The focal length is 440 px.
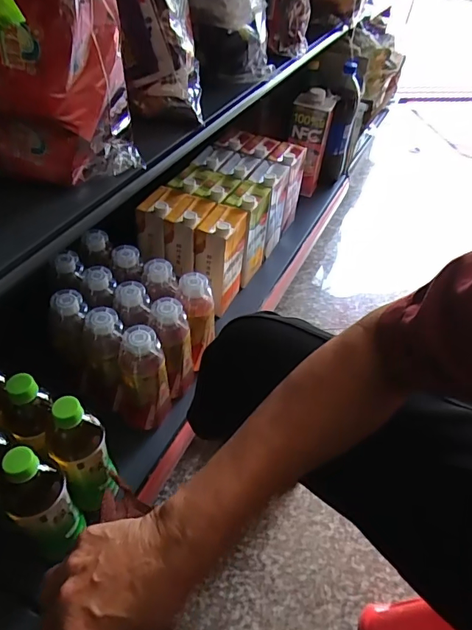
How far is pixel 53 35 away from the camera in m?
0.349

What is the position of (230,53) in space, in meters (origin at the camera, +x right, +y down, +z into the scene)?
(-0.007, -0.375, 0.625)

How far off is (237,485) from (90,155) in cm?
32.9

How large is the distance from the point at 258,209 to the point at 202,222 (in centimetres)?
13.5

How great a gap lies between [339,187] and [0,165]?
1.089 metres

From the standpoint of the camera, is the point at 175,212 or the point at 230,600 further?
the point at 175,212

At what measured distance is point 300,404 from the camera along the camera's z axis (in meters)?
0.341

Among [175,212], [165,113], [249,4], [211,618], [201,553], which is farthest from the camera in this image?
[175,212]

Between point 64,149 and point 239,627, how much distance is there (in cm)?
69.5

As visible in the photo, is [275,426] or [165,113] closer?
[275,426]

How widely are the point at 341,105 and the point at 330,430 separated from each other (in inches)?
41.99

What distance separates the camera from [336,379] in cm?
34.0

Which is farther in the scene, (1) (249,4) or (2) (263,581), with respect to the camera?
(2) (263,581)

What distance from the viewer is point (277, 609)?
2.274 feet

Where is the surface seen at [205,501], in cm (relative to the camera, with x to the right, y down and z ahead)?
(-2.2, 13.4, 32.2)

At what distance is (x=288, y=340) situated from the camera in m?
0.452

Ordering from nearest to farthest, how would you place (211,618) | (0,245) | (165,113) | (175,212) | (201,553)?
(201,553), (0,245), (165,113), (211,618), (175,212)

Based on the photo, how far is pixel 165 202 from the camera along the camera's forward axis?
2.770 feet

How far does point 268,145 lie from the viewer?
3.363 ft

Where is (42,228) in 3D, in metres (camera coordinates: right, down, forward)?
(-0.183, -0.081, 0.411)

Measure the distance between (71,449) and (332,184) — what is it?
108.6 cm

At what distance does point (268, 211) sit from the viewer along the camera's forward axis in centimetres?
94.1

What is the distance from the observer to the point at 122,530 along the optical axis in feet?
1.069
